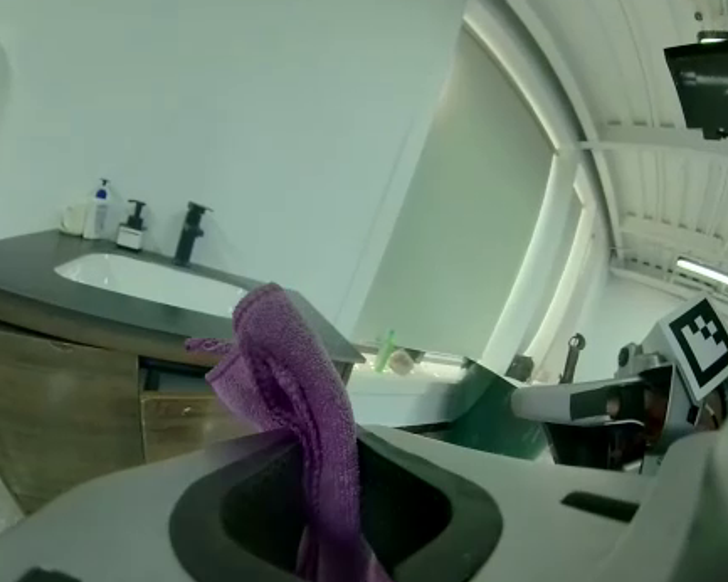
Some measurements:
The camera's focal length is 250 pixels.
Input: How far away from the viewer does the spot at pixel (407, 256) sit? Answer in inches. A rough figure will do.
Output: ~54in
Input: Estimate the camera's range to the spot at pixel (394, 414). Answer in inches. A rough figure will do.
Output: ~59in
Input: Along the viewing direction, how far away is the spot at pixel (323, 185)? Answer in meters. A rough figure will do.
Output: ~0.86m
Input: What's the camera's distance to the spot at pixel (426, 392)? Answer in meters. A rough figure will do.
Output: ~1.59m
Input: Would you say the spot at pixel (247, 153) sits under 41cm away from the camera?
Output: no
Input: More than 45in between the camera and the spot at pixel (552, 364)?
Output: yes
